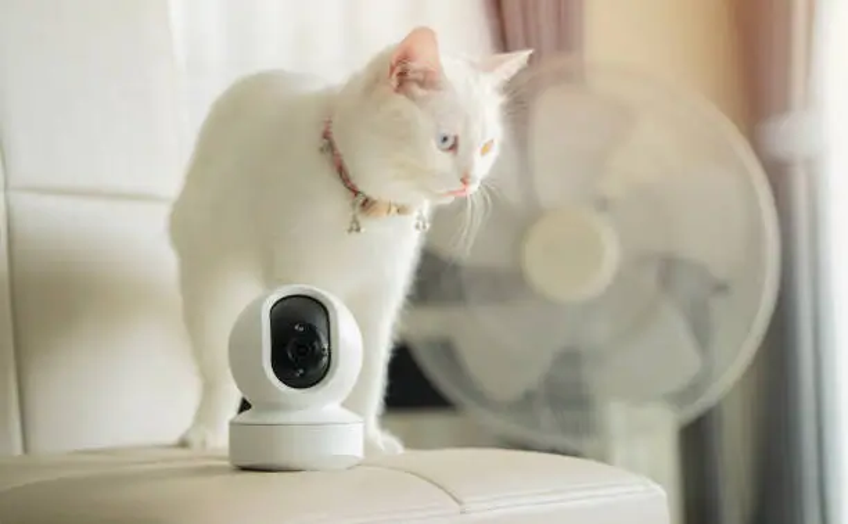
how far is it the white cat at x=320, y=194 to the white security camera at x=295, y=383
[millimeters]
195 millimeters.
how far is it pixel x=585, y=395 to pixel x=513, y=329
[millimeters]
86 millimeters.
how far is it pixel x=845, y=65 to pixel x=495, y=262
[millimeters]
501 millimeters.
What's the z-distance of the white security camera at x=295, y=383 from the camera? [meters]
1.145 meters.
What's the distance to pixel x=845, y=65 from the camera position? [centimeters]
186.7 centimeters.
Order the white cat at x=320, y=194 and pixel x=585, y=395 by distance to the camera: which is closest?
The white cat at x=320, y=194.
